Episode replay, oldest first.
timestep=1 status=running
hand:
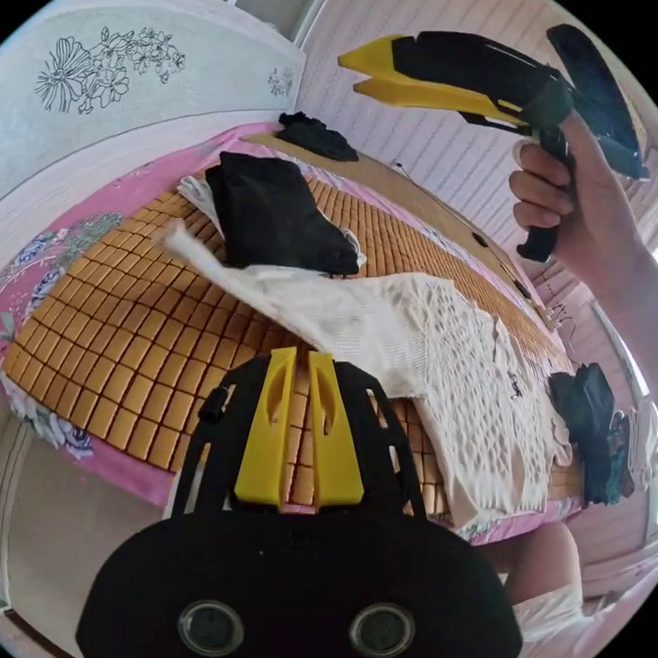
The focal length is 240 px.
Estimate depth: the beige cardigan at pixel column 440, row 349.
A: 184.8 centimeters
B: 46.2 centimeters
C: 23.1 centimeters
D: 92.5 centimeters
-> B
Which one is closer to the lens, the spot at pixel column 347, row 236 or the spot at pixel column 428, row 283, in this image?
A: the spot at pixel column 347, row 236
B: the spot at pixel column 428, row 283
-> A
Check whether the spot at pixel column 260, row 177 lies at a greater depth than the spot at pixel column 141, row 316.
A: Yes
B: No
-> A
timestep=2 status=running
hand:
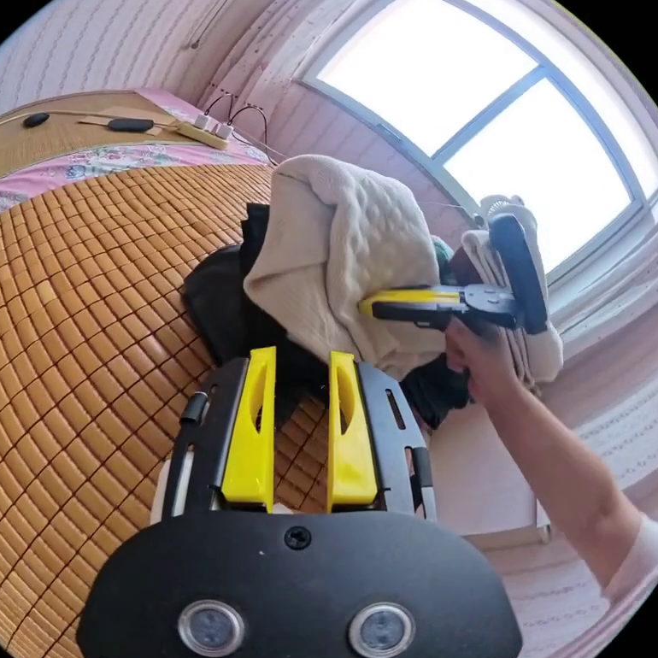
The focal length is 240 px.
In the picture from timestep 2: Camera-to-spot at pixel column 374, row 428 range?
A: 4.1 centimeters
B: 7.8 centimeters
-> B
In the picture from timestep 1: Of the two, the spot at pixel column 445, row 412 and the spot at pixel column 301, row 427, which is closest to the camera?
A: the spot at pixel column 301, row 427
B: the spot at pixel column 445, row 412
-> A
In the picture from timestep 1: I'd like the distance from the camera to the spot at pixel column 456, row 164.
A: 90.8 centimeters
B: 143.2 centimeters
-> B
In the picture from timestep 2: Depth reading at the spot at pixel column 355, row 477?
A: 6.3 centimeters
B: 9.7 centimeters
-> A
